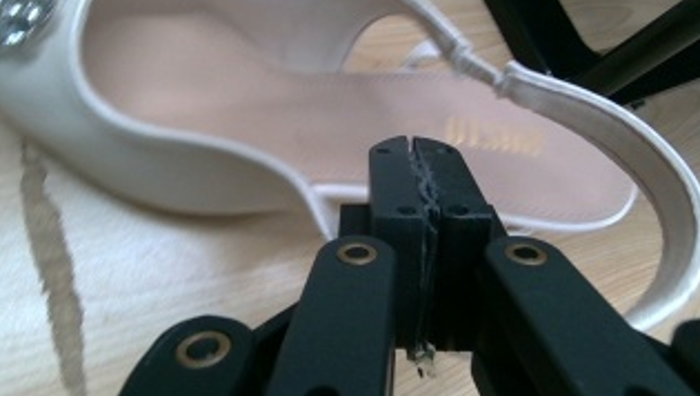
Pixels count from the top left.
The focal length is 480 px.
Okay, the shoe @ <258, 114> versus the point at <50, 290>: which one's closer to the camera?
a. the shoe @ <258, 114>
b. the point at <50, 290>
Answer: b
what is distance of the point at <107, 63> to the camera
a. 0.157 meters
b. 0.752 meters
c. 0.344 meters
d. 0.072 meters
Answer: a
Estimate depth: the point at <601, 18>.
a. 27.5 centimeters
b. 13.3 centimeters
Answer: a
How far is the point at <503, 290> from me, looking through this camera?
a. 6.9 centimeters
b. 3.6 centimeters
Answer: a
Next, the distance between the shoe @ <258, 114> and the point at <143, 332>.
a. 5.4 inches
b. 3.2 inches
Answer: b
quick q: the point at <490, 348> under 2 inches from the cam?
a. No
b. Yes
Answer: a
